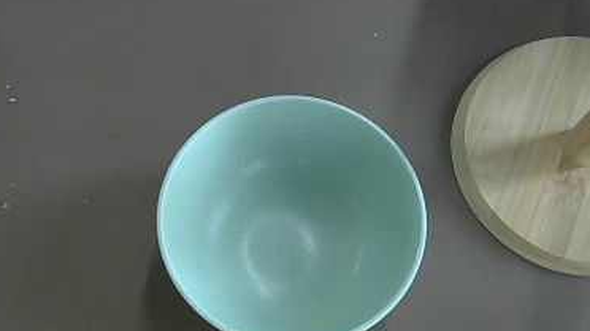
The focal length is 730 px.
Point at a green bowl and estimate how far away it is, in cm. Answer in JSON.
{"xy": [294, 208], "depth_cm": 41.5}
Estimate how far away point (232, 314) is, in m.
0.37
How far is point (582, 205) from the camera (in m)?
0.42
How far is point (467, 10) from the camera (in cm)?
46.9
